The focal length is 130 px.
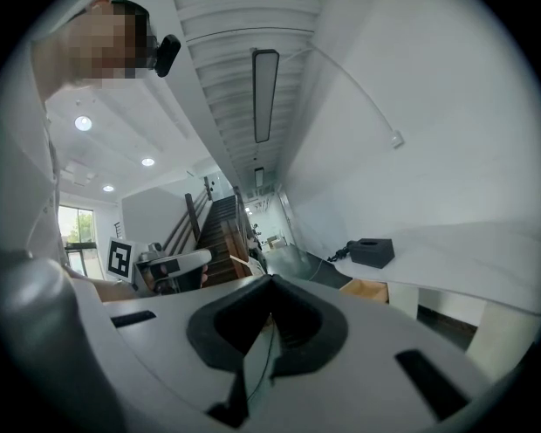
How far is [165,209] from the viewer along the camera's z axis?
2377 millimetres

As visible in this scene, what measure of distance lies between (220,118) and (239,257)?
175.2 centimetres

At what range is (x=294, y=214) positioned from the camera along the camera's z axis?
140.44 inches

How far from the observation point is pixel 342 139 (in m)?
1.025

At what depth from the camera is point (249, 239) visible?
3.121 m

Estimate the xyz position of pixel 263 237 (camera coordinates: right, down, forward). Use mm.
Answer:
(-267, 839, 5320)

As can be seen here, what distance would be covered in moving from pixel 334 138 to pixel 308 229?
205.3cm

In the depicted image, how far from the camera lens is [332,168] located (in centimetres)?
134.6

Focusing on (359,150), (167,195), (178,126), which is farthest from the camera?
(178,126)

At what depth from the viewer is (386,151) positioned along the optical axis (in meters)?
0.661

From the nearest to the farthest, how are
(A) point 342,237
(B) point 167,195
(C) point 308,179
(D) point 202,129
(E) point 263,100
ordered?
(E) point 263,100 → (D) point 202,129 → (A) point 342,237 → (C) point 308,179 → (B) point 167,195

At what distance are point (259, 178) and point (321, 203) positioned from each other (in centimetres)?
192.3

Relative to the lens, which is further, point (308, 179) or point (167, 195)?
point (167, 195)

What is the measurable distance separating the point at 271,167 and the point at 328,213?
2.359 metres

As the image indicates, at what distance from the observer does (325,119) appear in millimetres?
1113

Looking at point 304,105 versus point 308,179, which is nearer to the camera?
point 304,105

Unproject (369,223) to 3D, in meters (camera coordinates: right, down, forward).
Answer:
(0.929, 0.074, 1.063)

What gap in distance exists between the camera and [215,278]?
2034mm

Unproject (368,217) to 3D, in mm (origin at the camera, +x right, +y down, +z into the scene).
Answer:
(913, 17, 1057)

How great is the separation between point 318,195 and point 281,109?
138.6 centimetres

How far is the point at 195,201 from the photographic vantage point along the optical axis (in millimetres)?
3994

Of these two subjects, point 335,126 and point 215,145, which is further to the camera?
point 215,145

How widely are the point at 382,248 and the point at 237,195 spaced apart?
329.4cm
